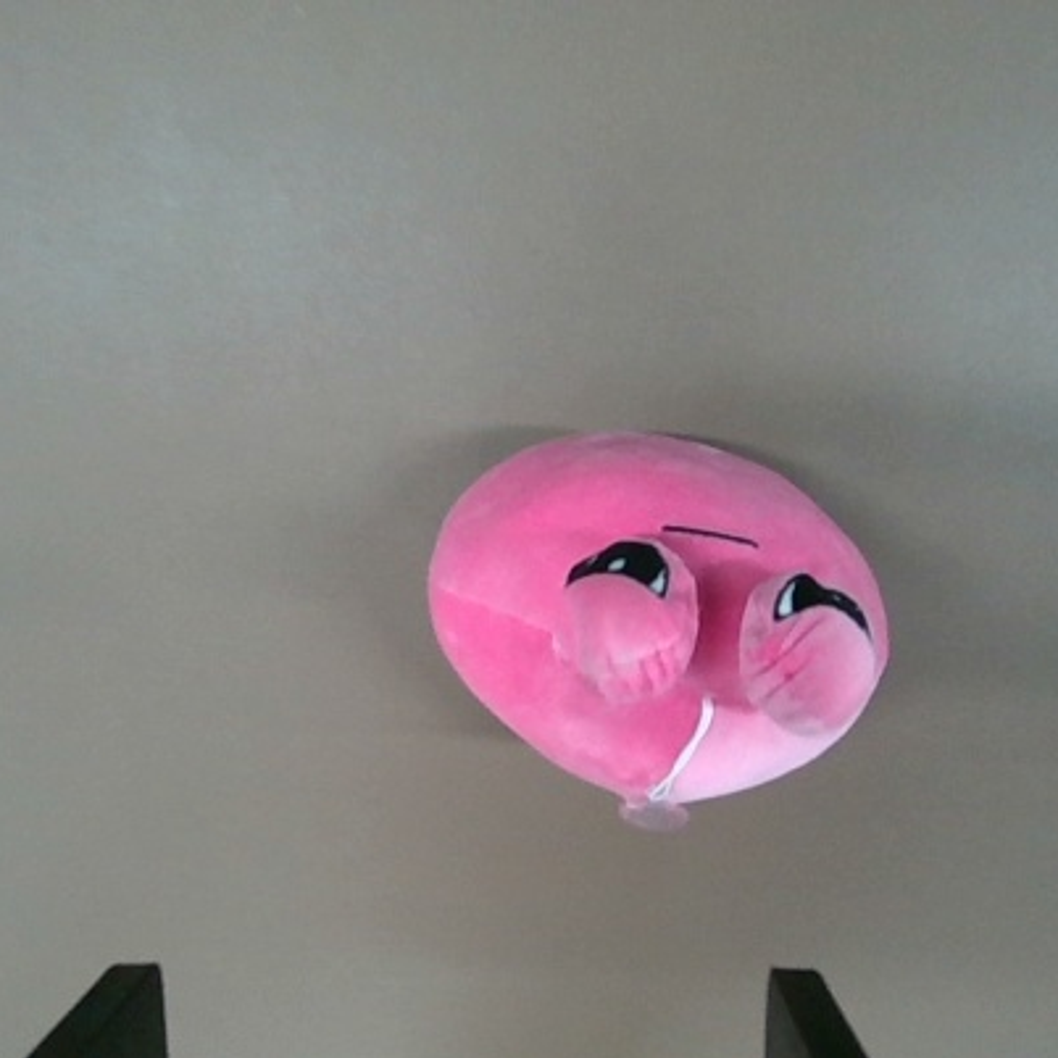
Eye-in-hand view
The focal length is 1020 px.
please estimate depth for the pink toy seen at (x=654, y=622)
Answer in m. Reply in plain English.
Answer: The pink toy seen at (x=654, y=622) sits 0.310 meters from the camera.
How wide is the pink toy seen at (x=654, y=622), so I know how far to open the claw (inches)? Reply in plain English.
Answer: The breadth of the pink toy seen at (x=654, y=622) is about 6.7 inches.
